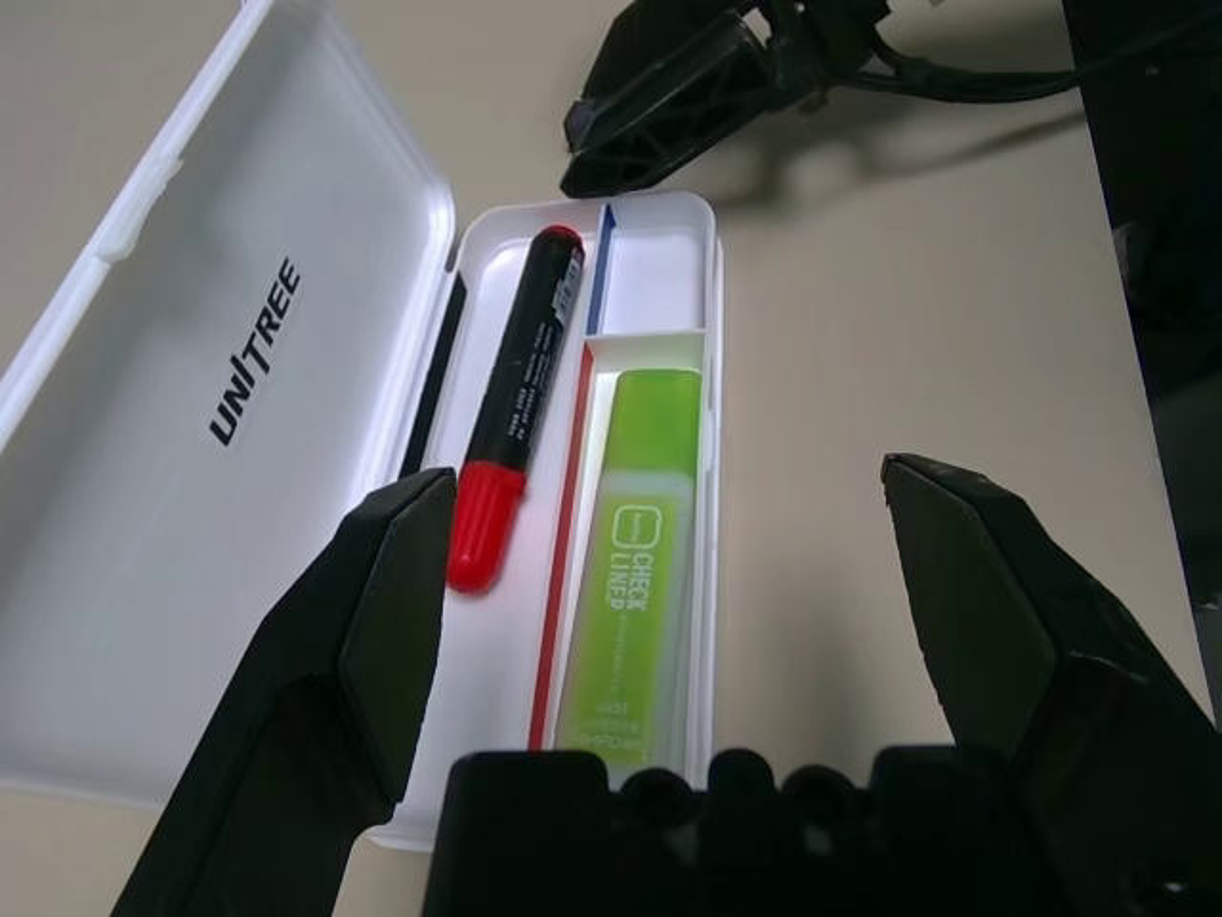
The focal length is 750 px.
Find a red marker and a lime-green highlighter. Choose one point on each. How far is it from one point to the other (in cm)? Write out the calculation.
Red marker: pixel (520, 383), depth ≈ 21.2 cm
Lime-green highlighter: pixel (625, 673), depth ≈ 16.5 cm
Difference in the image plane ≈ 7.5 cm
Depth difference = 21.2 - 16.5 = 4.7 cm
Total distance = sqrt(difference in the image plane^2 + depth difference^2) = sqrt(7.5^2 + 4.7^2) = 8.9 cm
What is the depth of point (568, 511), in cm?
20.0
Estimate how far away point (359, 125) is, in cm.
21.1
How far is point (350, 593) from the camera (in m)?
0.086
